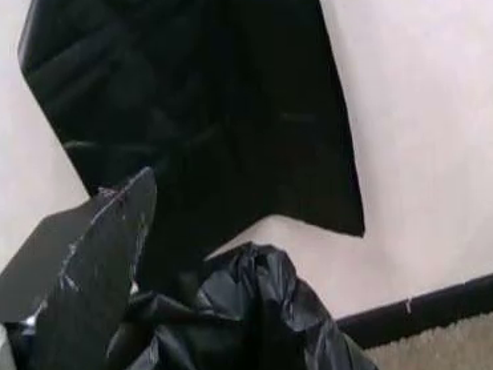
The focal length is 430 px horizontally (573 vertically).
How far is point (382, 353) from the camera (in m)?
0.592
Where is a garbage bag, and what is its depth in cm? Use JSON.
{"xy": [178, 57], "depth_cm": 44.0}
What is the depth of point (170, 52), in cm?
43.5
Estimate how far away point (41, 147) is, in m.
0.500
